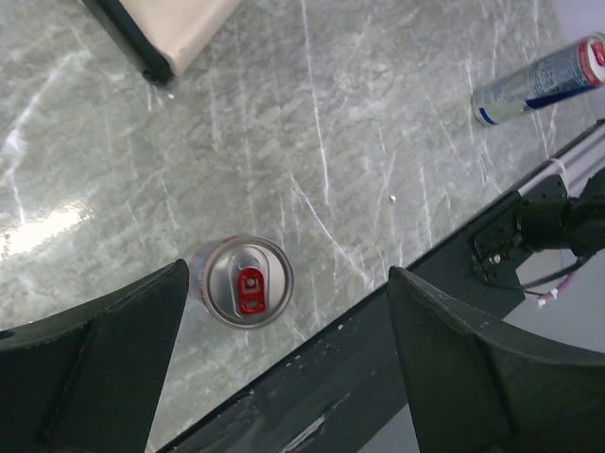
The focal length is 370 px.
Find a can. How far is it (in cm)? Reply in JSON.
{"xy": [572, 71], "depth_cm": 35.9}
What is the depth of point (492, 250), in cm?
45.2
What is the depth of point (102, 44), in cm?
29.9
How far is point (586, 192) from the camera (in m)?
0.386
